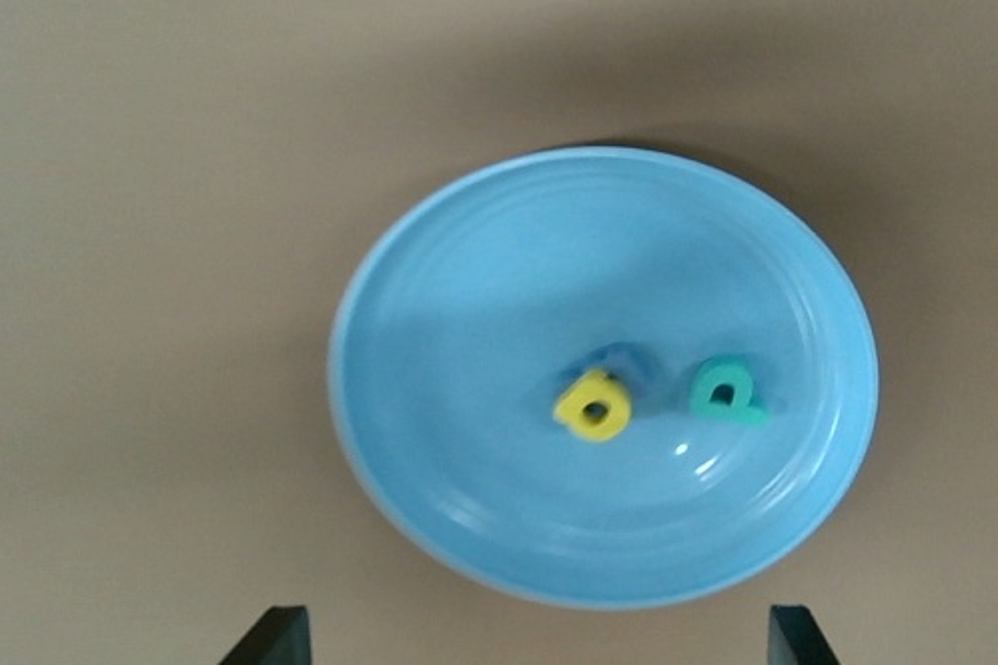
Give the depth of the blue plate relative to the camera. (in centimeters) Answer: Around 27.9 centimeters.
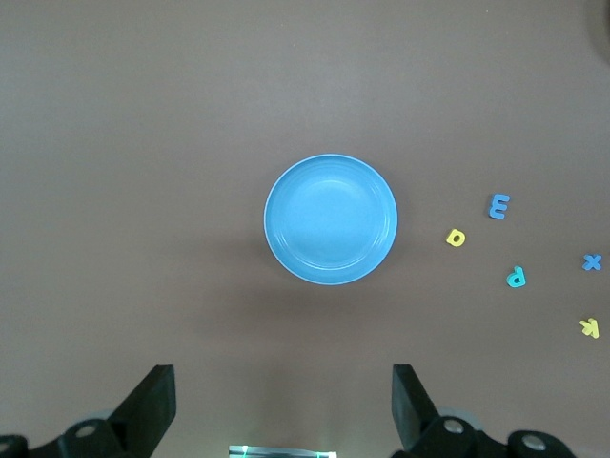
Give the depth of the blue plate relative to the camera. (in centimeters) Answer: Around 56.5 centimeters.
